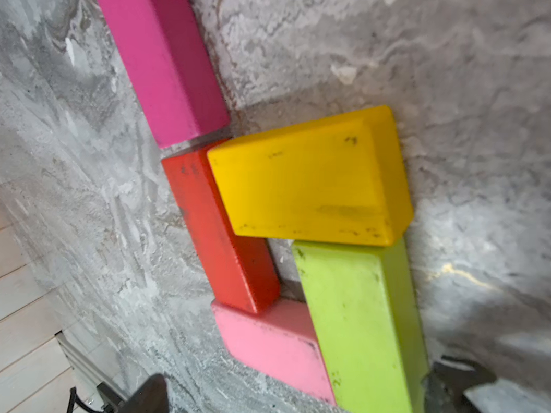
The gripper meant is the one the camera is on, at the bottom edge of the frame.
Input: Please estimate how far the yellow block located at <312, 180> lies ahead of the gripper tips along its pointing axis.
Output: 2.0 cm
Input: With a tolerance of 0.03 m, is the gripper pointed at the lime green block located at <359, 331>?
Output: yes
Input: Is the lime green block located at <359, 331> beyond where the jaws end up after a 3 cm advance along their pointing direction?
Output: no
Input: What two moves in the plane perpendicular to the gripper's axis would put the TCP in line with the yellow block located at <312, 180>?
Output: 0.3 cm to the right and 5.1 cm up
